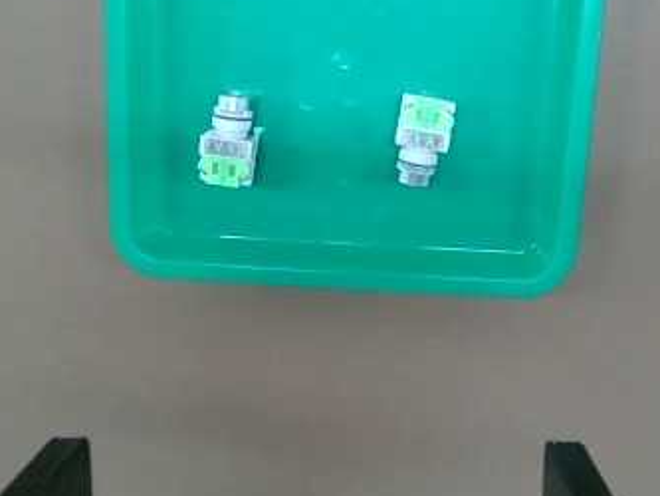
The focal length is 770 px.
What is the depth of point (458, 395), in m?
0.60
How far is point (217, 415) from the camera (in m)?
0.61
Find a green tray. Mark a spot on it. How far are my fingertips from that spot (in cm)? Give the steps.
Where the fingertips would meet: at (320, 458), depth ≈ 16.4 cm
Green tray: at (326, 10), depth ≈ 54.2 cm
Ahead = object depth − fingertip depth = 54.2 − 16.4 = 37.8 cm
Right of the fingertips ≈ -2.0 cm
Down from the fingertips ≈ -17.2 cm
Distance = √(ahead² + right² + down²) = √(37.8² + (-2.0)² + (-17.2)²) = 41.6 cm
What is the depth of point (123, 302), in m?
0.59
